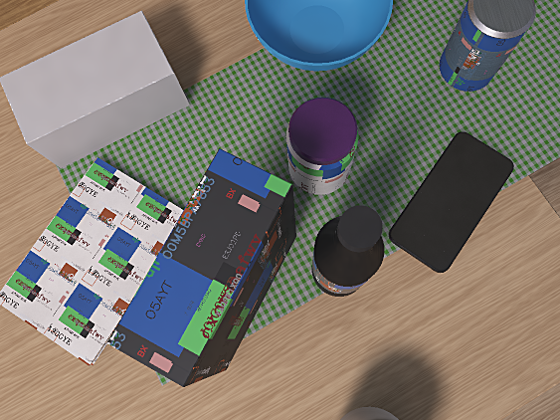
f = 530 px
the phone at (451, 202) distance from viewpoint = 591 mm
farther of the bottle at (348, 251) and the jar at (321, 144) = the jar
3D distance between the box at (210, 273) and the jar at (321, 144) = 184 mm
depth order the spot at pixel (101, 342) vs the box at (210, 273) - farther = the spot at pixel (101, 342)
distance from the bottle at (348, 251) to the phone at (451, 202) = 254 mm
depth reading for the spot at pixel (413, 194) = 603 mm
